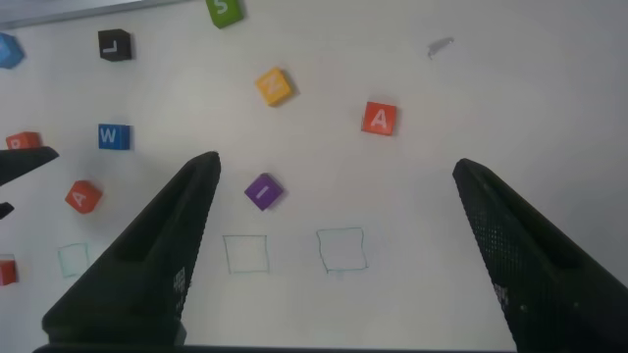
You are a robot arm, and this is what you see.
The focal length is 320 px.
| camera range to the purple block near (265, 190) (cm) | 34.3 |
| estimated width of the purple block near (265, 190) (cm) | 3.2 |
